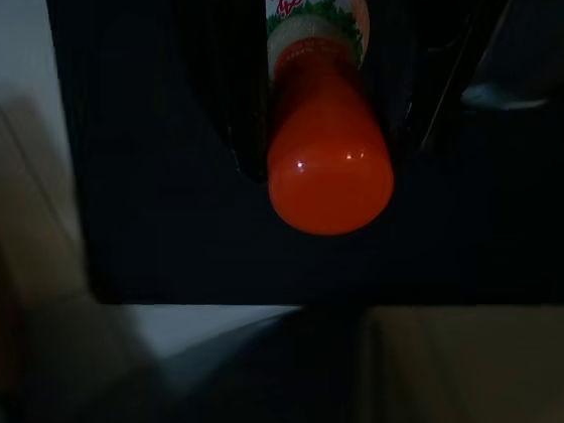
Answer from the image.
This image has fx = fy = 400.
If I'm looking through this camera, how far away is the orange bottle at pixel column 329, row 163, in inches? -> 2.9 in
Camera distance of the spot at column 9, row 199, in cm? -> 84.3 cm
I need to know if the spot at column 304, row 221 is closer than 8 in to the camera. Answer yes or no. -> yes
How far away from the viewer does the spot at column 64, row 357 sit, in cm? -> 87.0 cm
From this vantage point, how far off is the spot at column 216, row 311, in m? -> 0.787 m
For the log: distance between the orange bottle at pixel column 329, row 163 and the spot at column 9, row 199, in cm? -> 96.6 cm
